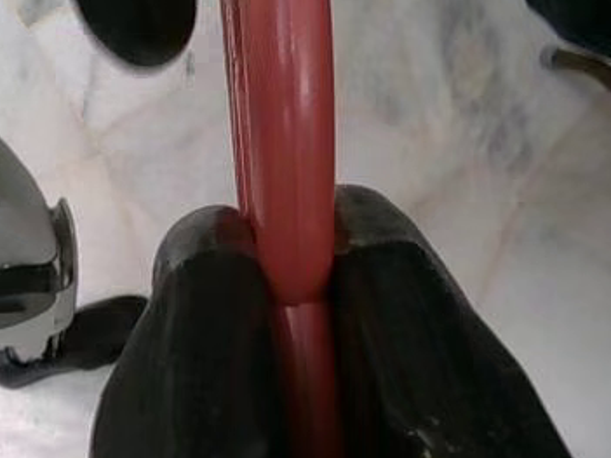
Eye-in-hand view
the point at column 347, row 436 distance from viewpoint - 0.07 meters
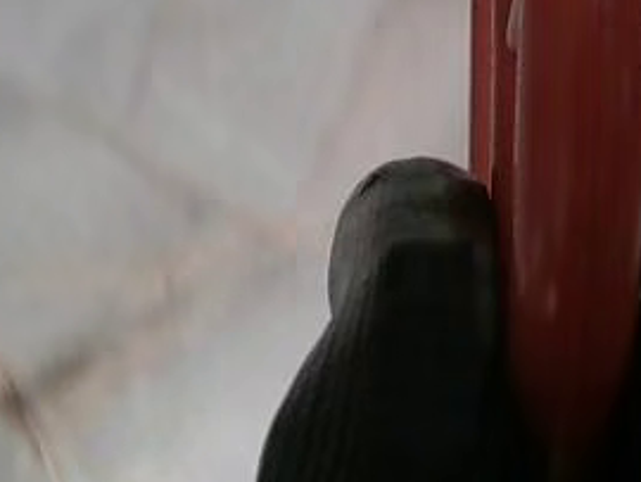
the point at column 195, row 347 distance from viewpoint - 0.74 meters
